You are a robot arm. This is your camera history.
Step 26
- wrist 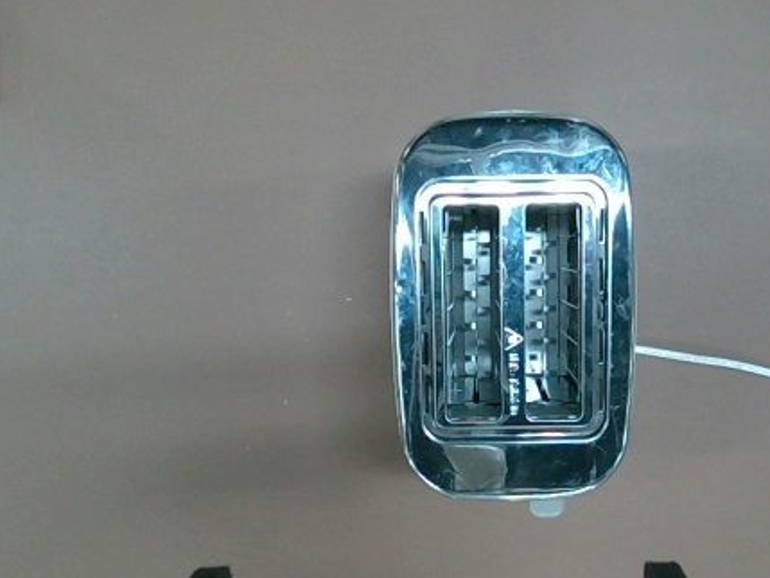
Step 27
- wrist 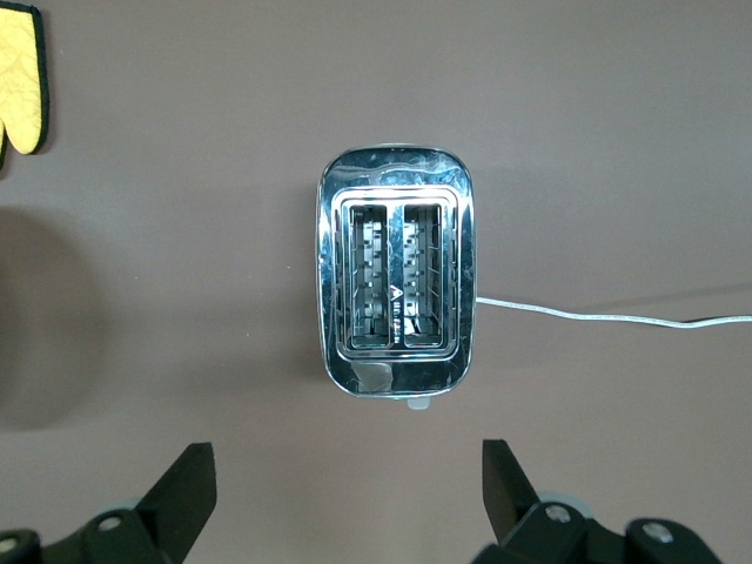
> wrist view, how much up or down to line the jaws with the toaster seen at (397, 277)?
up: 3.3 centimeters
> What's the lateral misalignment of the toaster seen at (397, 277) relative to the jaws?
right: 3.2 centimeters
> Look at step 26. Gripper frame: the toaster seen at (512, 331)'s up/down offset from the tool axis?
up: 2.3 centimeters
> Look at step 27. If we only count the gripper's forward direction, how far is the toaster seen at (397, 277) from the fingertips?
28.2 centimeters
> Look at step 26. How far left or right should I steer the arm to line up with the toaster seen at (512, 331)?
right: 3.1 centimeters
